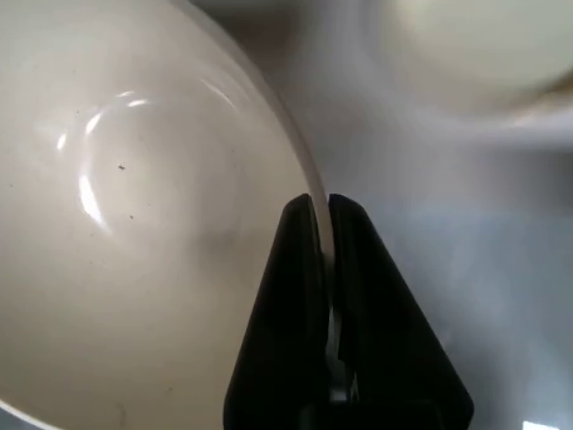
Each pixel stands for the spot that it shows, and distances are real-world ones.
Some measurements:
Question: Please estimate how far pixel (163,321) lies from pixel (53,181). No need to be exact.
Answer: about 3 inches

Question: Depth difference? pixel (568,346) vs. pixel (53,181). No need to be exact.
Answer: about 14 inches

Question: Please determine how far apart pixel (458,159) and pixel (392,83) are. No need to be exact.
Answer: about 11 inches

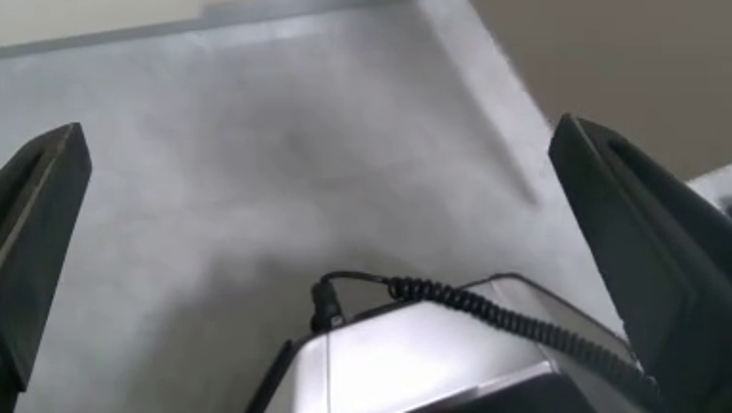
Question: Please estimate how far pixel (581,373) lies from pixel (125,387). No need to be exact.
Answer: about 19 inches

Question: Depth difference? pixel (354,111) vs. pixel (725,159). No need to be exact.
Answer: about 9 inches

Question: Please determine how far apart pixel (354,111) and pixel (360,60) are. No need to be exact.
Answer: about 4 inches

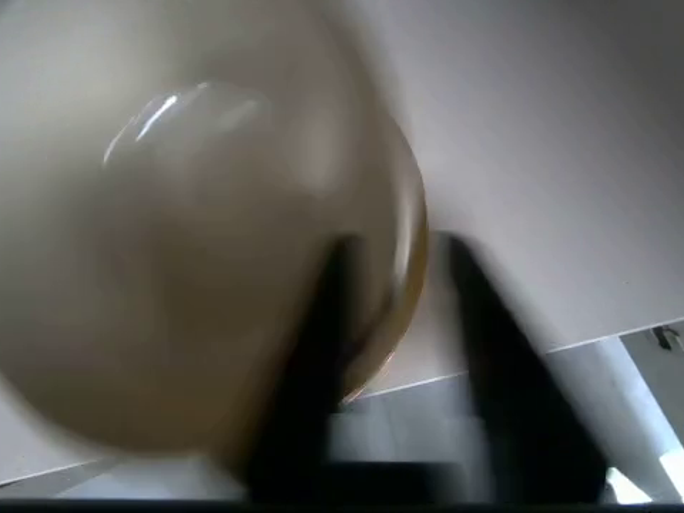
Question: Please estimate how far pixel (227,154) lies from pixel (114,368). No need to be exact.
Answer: about 3 inches

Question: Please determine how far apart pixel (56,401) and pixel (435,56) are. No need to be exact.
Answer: about 6 inches

